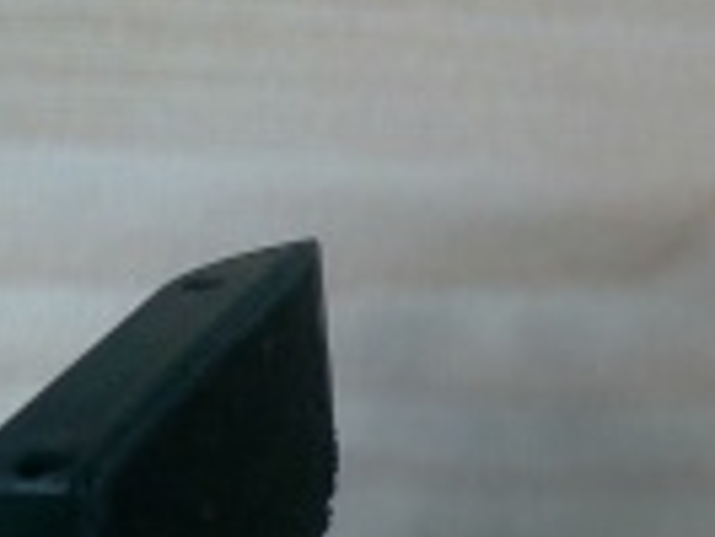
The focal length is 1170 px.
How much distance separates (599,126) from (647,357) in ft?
0.101

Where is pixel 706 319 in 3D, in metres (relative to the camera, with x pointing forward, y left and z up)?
(0.120, -0.037, -0.005)

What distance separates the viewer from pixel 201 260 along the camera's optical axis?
0.463 ft

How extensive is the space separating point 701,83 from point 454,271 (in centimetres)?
3.7

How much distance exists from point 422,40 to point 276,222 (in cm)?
3.0

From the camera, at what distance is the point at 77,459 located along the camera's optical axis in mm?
70

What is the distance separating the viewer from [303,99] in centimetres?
14.9

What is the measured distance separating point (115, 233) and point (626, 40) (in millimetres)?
64

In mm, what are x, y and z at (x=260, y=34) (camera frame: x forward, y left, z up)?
(157, 11, 30)

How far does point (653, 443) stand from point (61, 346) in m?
0.066

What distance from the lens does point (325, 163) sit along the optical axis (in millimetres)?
144

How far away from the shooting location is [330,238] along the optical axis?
0.138 m

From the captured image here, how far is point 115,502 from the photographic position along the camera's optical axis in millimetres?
70

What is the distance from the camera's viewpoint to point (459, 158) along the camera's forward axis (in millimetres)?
139

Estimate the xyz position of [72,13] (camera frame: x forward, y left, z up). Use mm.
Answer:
(167, 36, 34)

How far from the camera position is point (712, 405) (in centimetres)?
11.5

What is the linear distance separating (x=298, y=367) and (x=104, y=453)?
0.079ft

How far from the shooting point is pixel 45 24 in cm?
16.7
